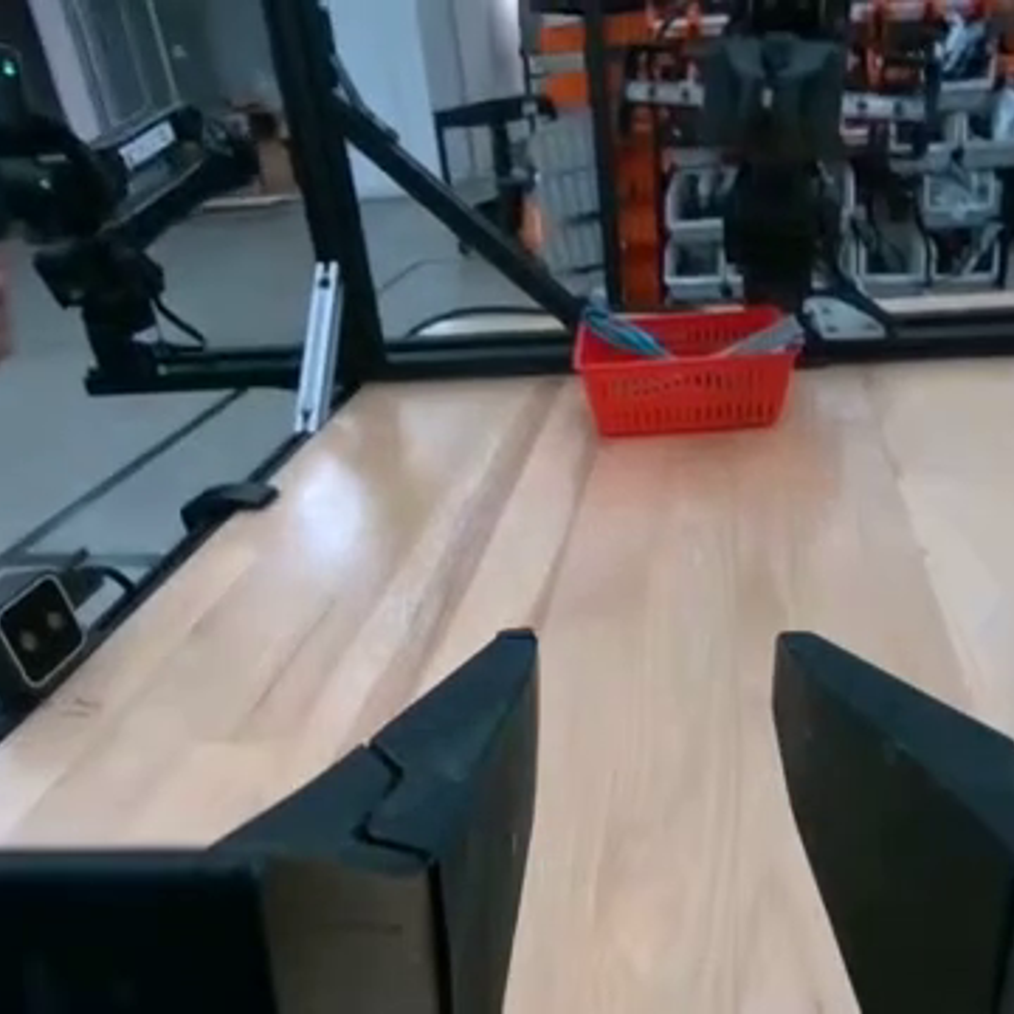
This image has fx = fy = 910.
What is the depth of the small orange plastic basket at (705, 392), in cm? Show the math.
Actual size ≈ 13.8 cm
Opposite edges: (585, 379), (793, 365)
Size in the image = √((793 − 585)² + (379 − 365)²) = 208 px
Distance = focal length × actual size / size in the image = 910 × 13.8 / 208 = 60.4 cm
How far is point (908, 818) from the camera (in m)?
0.072
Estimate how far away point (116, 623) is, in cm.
48.0
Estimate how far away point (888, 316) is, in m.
0.737
